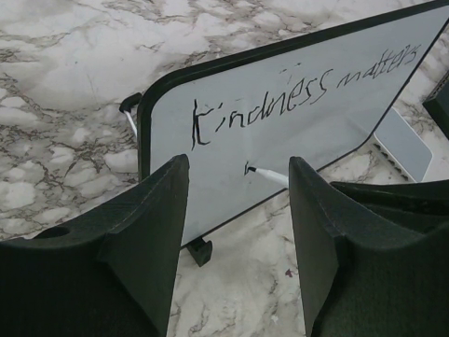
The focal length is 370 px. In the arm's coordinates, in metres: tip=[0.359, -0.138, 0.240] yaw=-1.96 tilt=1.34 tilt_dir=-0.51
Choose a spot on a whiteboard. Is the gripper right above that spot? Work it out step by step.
Whiteboard: at (310, 95)
Where the gripper would land: (134, 231)
Offset right in the picture ≈ 0.085 m
Offset up in the picture ≈ 0.081 m
Picture right, in the arm's axes = (cos(yaw), sin(yaw)) = (cos(-1.96), sin(-1.96)) = (-0.379, -0.925)
Picture up, in the arm's axes = (-sin(yaw), cos(yaw)) = (0.925, -0.379)
Move = offset right · picture right + offset up · picture up = 0.085 · (-0.379, -0.925) + 0.081 · (0.925, -0.379) = (0.043, -0.109) m
Target = tip + move = (0.359, -0.138) + (0.043, -0.109) = (0.402, -0.247) m
Length of the move = √(0.043² + (-0.109)²) = 0.117 m
Lined up (within 0.02 m)? 0.117 ≥ 0.02, so no
